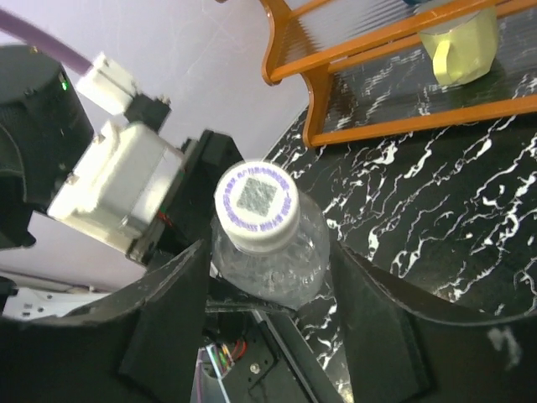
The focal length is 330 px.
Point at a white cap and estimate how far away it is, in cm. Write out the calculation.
Pixel: (256, 195)
Edges: (257, 161), (257, 253)
Apparent span = 253 - 161 = 92 px
True span ~ 3.2 cm
Distance = focal length * true span / apparent span = 330 * 3.2 / 92 = 11.5 cm
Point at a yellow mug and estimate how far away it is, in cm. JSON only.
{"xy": [461, 45], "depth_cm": 38.8}
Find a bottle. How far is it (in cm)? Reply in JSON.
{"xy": [271, 241], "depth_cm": 10.9}
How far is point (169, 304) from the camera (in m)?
0.090
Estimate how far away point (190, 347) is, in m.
0.112
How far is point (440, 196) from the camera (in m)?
0.439
